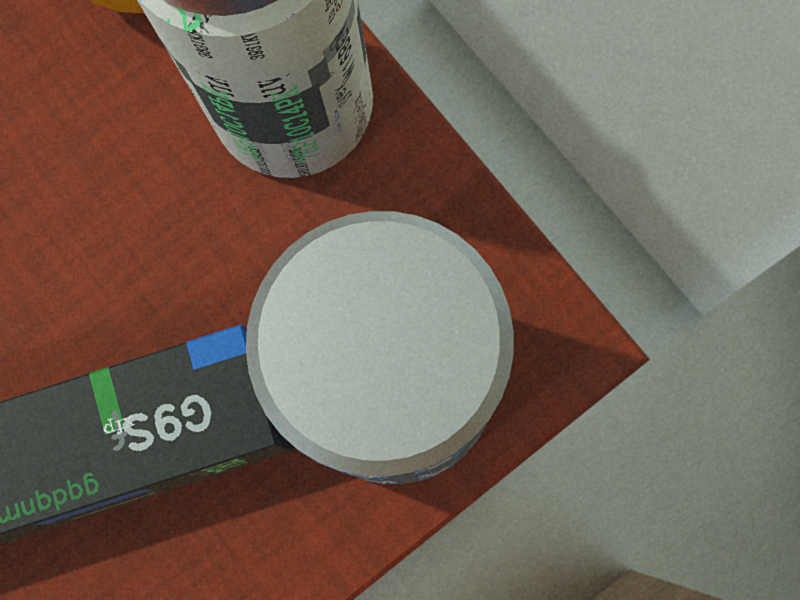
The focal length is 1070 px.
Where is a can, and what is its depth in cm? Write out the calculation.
Location: (380, 346)
Edges: (256, 294), (503, 393)
Apparent size = √((503 − 256)² + (393 − 294)²) = 266 px
Physical size ≈ 7.3 cm
Depth = focal length × physical size ÷ apparent size = 1070 × 7.3 ÷ 266 = 29.4 cm
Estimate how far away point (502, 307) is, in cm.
29.3
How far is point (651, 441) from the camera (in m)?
1.03
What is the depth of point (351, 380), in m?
0.29
